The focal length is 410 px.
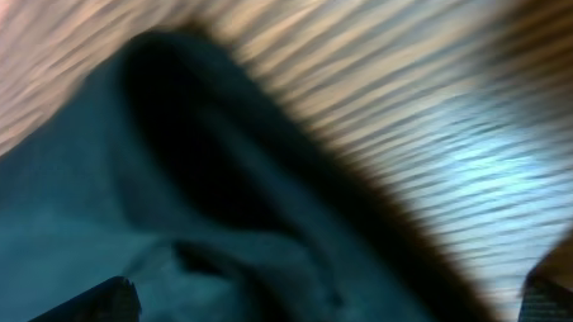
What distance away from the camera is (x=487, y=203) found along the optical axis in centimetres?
8.1

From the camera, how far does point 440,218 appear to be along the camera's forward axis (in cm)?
8.8

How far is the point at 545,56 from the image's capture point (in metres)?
0.06

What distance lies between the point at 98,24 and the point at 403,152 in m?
0.07

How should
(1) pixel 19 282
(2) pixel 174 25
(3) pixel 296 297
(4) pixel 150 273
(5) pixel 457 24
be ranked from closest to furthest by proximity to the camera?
(5) pixel 457 24, (2) pixel 174 25, (3) pixel 296 297, (4) pixel 150 273, (1) pixel 19 282

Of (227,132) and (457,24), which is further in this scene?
(227,132)

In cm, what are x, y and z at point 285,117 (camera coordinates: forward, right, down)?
(8.9, 0.0, -0.9)

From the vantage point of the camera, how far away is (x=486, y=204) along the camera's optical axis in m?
0.08

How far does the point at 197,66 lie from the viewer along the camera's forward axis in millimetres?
89

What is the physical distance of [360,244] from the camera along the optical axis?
102mm

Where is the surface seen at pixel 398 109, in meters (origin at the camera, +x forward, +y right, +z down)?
(0.076, 0.021, -0.010)

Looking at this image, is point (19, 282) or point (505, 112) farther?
point (19, 282)

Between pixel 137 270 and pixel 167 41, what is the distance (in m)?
0.09

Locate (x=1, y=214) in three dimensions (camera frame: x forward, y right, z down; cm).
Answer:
(17.2, -11.0, 2.1)

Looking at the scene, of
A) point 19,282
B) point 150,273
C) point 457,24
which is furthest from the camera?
point 19,282

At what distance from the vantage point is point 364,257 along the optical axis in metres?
0.10

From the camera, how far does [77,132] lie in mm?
120

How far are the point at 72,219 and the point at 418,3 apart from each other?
13.5 centimetres

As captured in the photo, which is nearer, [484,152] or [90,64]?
[484,152]

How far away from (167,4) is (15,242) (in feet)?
0.47

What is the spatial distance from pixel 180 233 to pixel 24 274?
0.11 m

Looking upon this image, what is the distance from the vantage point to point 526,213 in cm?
7.8
